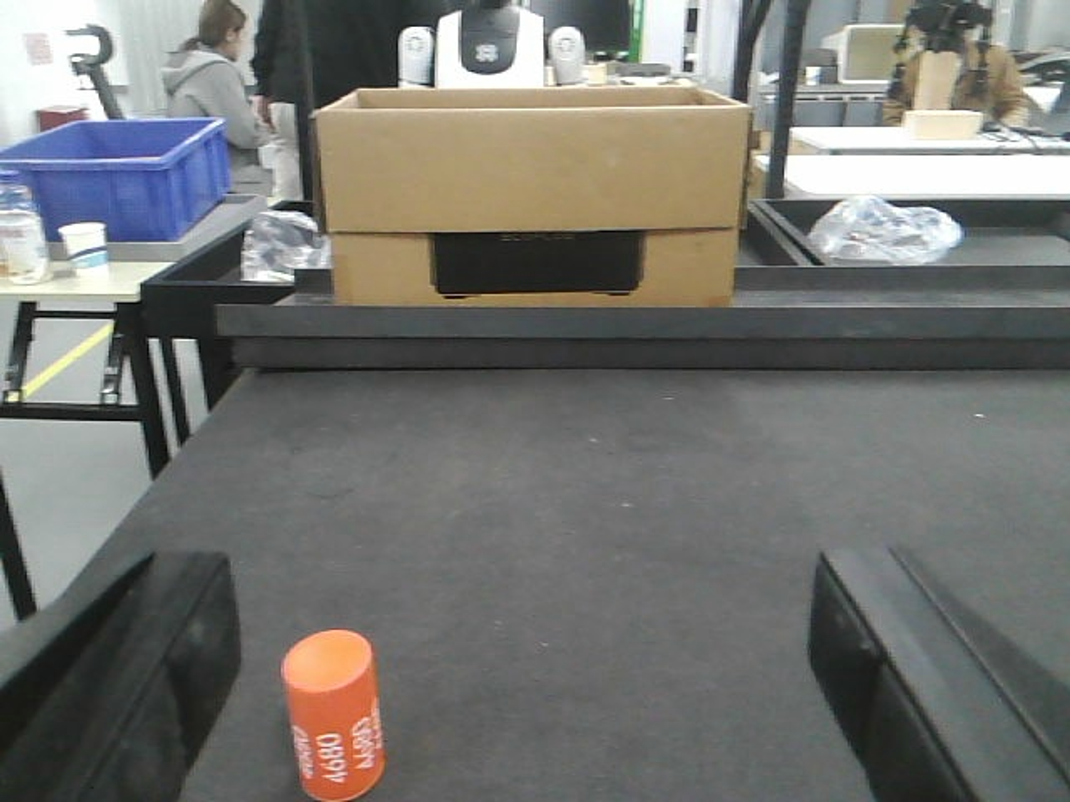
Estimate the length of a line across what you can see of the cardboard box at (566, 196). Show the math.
Actual span ~ 44.9 cm
Endpoints: (325, 196), (741, 196)
Span in pixels = 741 - 325 = 416 px
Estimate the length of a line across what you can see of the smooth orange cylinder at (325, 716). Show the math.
Actual span ~ 4.5 cm
Endpoints: (291, 721), (379, 710)
Span in pixels = sqrt((379 - 291)**2 + (721 - 710)**2) = 89 px
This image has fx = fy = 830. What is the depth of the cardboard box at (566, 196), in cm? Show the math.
Distance from the camera = focal length * actual span / span in pixels = 830 * 44.9 / 416 = 89.6 cm
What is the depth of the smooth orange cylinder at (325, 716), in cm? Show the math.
Distance from the camera = focal length * actual span / span in pixels = 830 * 4.5 / 89 = 42.0 cm
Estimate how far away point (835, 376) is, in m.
0.935
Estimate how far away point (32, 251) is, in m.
1.352
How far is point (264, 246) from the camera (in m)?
1.423
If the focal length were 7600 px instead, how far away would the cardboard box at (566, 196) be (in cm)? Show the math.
Distance from the camera = focal length * actual span / span in pixels = 7600 * 44.9 / 416 = 820.3 cm
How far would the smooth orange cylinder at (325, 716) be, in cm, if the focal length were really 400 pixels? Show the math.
Distance from the camera = focal length * actual span / span in pixels = 400 * 4.5 / 89 = 20.2 cm
